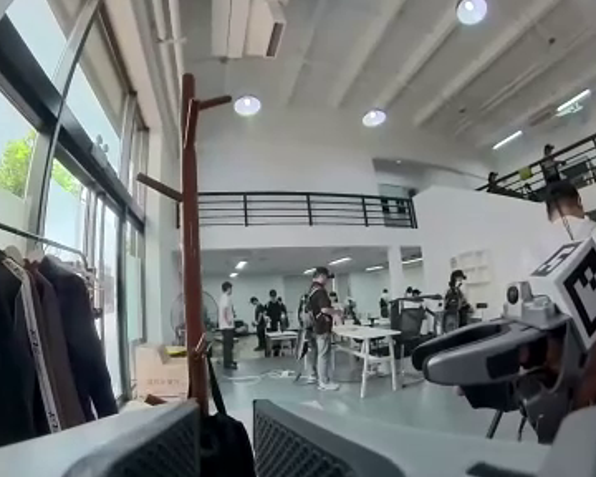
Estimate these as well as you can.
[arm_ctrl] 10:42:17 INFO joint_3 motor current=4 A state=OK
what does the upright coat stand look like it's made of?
Brown wood
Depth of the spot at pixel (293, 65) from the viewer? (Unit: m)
4.54 m
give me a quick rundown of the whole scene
It's a bright, high-ceilinged indoor workspace with white walls and tall windows on the left. Several people are standing around tables in the middle and back, with an upper level behind a black railing. Dark clothes hang at the left, and gray robotic hardware is visible at the right and along the bottom edge.
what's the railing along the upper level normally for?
Keeping people from falling off
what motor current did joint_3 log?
The joint_3 motor current was logged as 4 A.
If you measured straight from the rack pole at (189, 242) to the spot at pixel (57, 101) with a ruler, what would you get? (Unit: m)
1.88 m
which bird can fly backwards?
Hummingbird
